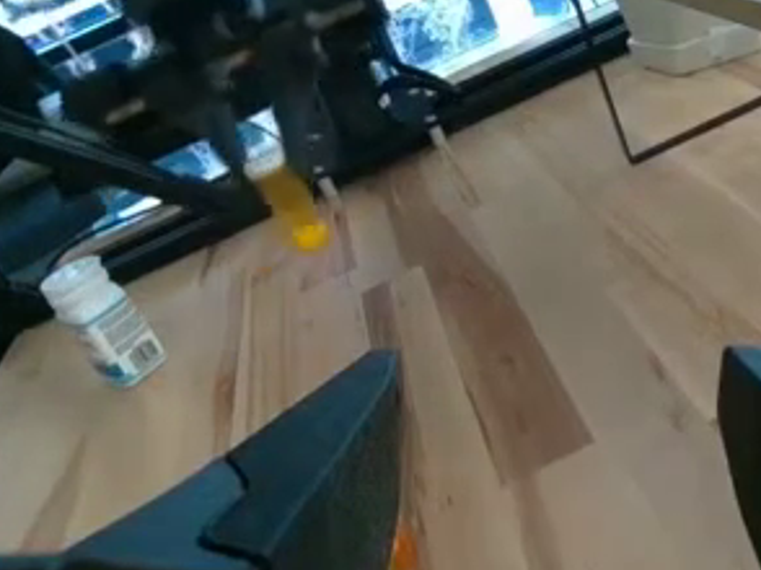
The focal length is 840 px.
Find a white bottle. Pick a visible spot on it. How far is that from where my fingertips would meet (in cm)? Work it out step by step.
Where the fingertips would meet: at (579, 381), depth: about 10.9 cm
White bottle: at (91, 301), depth: about 53.3 cm
Forward = object depth - fingertip depth = 53.3 - 10.9 = 42.4 cm
Right of the fingertips: about -27.1 cm
Down from the fingertips: about 2.2 cm
Straight-line distance = sqrt(forward^2 + right^2 + down^2) = sqrt(42.4^2 + (-27.1)^2 + 2.2^2) = 50.4 cm
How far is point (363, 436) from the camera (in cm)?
8.0
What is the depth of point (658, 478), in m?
0.319
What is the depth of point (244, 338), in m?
0.558
